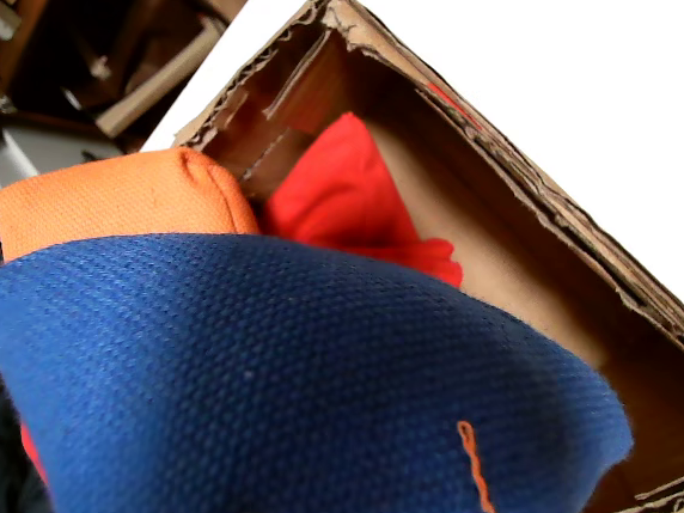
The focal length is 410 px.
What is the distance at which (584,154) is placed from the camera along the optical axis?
0.518 ft

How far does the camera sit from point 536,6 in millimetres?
150

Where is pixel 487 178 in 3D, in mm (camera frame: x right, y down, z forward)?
(56, -30, 165)

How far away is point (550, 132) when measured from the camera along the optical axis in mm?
159

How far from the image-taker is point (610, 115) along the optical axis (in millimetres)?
152

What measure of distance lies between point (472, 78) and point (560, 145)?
4.1 cm

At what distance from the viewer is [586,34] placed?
5.83 inches

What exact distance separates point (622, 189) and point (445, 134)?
2.64 inches

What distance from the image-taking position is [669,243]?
0.157 m

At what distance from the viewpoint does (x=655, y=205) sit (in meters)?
0.156

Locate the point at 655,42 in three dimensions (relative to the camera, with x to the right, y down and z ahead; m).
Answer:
(0.105, -0.072, 0.144)

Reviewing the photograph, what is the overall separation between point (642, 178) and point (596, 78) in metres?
0.040

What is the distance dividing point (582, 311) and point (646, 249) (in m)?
0.032

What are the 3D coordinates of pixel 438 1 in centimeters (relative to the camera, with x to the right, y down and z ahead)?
(3.5, -9.3, 15.7)

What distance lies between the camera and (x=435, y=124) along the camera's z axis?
0.547 ft

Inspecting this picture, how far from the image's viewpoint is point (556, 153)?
16.0 cm

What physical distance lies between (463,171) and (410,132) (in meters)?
0.026

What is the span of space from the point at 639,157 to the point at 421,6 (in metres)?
0.096
